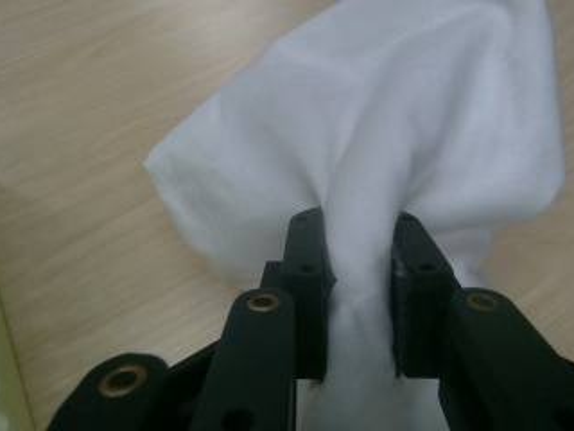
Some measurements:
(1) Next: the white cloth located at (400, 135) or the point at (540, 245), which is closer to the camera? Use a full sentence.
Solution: Between the point at (540, 245) and the white cloth located at (400, 135), the nearer to the camera turns out to be the white cloth located at (400, 135).
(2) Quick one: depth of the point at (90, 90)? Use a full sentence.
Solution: The image puts the point at (90, 90) at a depth of 243 mm.
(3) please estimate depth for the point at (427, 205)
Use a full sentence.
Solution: From where the picture was taken, the point at (427, 205) is about 110 mm away.
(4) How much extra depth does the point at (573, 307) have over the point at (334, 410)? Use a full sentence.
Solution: The point at (573, 307) is more remote from the camera than the point at (334, 410) by 88 mm.
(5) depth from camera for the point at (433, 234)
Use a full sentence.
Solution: The point at (433, 234) appears at a camera distance of 116 mm.
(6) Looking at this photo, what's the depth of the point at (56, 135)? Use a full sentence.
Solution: The distance between the lens and the point at (56, 135) is 229 mm.
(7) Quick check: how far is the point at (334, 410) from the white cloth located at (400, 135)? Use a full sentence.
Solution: The point at (334, 410) and the white cloth located at (400, 135) are 67 mm apart.
